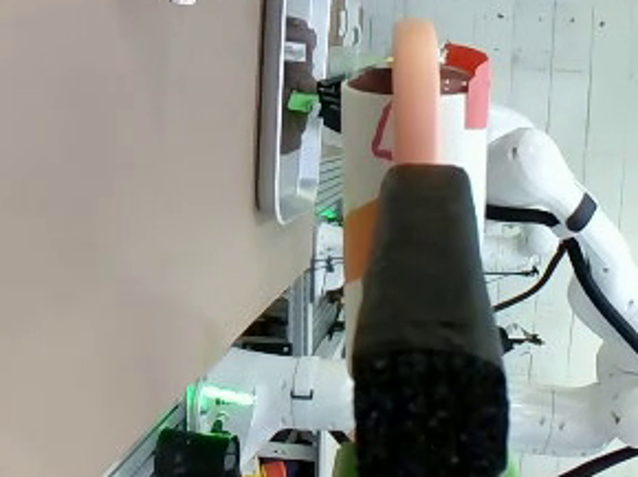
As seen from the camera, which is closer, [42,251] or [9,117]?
[9,117]

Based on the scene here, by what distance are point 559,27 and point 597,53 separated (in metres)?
0.23

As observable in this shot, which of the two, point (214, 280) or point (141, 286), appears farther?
point (214, 280)

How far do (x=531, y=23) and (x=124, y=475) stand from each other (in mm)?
3450

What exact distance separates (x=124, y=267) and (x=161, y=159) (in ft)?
0.34

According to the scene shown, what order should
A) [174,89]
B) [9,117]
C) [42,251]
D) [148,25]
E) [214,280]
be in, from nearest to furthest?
[9,117] < [42,251] < [148,25] < [174,89] < [214,280]

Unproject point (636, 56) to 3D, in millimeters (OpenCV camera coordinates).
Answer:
(1590, -918, 3726)

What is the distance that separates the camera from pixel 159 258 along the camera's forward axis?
612 millimetres

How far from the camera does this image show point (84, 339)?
0.49 m

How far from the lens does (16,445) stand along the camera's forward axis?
0.40 metres

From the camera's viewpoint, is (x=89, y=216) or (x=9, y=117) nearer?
(x=9, y=117)

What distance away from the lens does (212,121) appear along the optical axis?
2.421 feet

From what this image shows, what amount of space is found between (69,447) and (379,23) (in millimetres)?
3726

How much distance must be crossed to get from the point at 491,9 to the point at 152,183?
3.59m

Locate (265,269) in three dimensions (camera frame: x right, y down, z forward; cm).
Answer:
(-6.8, 3.9, 100.0)

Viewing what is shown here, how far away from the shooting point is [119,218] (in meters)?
0.53

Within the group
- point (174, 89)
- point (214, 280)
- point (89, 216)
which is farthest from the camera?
point (214, 280)

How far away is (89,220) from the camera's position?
485 mm

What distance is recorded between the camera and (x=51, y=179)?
430 mm

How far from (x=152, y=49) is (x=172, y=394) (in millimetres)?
285

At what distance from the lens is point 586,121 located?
3.81 m

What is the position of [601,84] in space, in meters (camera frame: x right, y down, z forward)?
(1.409, -0.771, 3.777)

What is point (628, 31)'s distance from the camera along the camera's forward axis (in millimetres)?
3724
